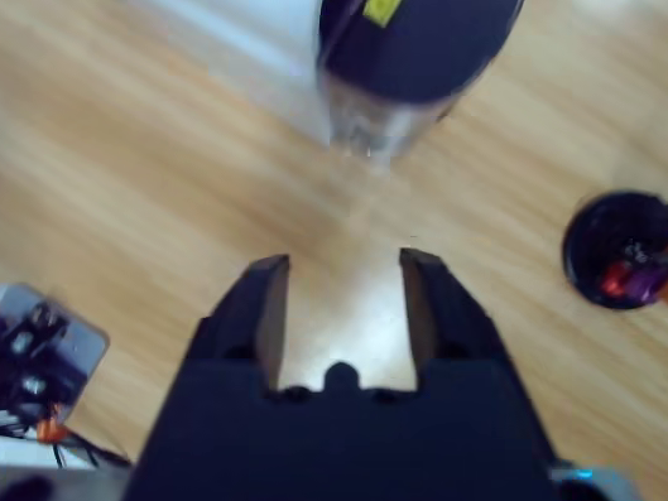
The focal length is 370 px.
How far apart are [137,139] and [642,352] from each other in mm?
525

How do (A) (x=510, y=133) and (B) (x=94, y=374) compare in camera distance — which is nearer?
(A) (x=510, y=133)

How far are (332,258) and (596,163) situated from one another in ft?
0.847

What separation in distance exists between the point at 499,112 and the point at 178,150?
299 millimetres

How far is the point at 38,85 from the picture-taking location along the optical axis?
1.196ft

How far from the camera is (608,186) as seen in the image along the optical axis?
34.5 centimetres

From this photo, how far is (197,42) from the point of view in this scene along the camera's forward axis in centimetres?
27.5

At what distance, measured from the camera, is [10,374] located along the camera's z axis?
0.324 meters

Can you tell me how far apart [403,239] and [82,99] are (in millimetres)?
329

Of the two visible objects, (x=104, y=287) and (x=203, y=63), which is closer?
(x=203, y=63)

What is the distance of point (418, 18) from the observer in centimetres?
18.3

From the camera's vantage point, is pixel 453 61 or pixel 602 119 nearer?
pixel 453 61

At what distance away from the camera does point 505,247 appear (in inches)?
13.86

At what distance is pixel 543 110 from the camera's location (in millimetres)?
346

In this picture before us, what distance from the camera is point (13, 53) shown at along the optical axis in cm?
36.4

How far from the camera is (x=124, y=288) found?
369mm

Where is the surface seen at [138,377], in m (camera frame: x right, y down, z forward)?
(-0.197, 0.128, 0.372)

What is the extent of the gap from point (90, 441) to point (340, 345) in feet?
0.913

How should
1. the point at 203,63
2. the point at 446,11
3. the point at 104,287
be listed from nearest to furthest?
the point at 446,11
the point at 203,63
the point at 104,287

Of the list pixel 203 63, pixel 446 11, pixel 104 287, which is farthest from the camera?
pixel 104 287

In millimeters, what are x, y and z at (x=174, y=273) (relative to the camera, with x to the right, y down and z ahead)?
(-155, 22, 366)

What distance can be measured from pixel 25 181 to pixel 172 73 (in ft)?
0.582

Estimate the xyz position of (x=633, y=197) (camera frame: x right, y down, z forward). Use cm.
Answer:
(26.9, -4.8, 33.4)
